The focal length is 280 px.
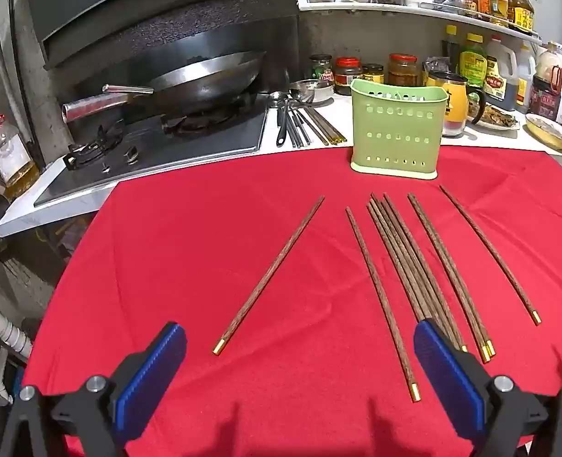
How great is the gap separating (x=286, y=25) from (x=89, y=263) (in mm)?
783

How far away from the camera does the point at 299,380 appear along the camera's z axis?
0.213 metres

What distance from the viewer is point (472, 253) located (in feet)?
0.918

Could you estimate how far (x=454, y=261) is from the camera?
27.6 cm

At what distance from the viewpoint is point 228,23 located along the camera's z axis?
66.9 centimetres

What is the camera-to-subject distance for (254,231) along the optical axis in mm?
359

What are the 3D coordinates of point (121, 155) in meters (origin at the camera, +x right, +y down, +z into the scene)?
(-0.428, -0.200, 0.655)

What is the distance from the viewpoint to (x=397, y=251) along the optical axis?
0.970 feet

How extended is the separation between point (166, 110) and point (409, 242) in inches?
22.20

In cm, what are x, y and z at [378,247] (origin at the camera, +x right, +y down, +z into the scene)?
(11.1, 2.1, 31.0)

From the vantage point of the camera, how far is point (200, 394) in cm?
21.3

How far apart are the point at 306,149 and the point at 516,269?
392 mm

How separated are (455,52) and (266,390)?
99.7 centimetres

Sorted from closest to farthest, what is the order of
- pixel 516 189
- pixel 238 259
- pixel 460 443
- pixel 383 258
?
pixel 460 443 → pixel 383 258 → pixel 238 259 → pixel 516 189

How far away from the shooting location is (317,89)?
680 mm

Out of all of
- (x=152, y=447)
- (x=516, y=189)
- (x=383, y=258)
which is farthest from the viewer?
(x=516, y=189)

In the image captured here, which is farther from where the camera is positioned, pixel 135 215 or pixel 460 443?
pixel 135 215

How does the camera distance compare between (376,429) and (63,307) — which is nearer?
(376,429)

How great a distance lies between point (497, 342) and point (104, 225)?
0.577m

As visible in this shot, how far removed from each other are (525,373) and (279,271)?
0.282 m

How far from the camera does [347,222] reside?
1.143ft

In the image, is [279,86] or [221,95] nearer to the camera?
[221,95]

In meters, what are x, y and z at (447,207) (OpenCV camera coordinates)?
(0.229, -0.033, 0.344)
